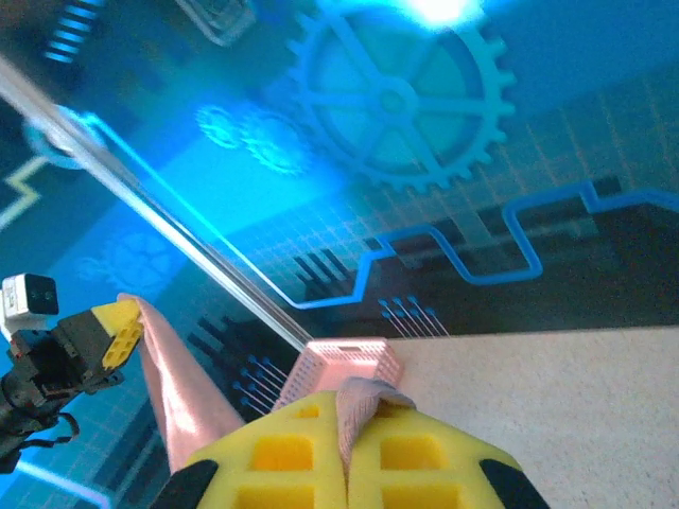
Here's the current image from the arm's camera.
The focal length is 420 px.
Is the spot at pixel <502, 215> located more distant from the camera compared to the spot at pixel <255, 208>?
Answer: no
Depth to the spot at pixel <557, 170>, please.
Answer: 49.6 cm
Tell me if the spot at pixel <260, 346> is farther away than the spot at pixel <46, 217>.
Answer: yes
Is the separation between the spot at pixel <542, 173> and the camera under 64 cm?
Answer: yes
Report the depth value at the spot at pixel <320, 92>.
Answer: 54.7 cm
